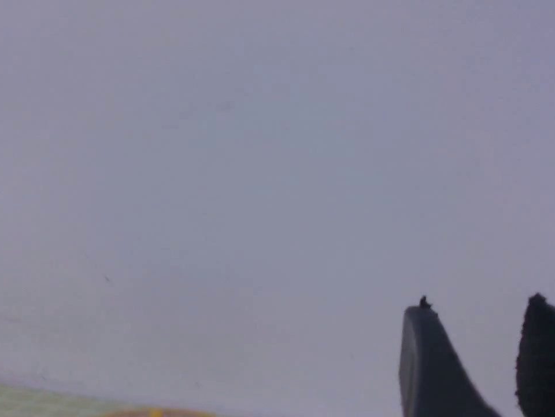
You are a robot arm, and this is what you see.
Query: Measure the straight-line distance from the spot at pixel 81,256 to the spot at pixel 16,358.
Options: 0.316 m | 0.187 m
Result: 0.187 m
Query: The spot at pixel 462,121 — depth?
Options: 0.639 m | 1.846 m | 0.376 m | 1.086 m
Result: 0.639 m
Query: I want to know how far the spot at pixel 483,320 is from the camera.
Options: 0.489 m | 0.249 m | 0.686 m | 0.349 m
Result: 0.686 m
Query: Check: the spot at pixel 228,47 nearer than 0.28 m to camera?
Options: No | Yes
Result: No
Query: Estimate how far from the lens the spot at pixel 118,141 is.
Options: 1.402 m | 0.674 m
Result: 0.674 m
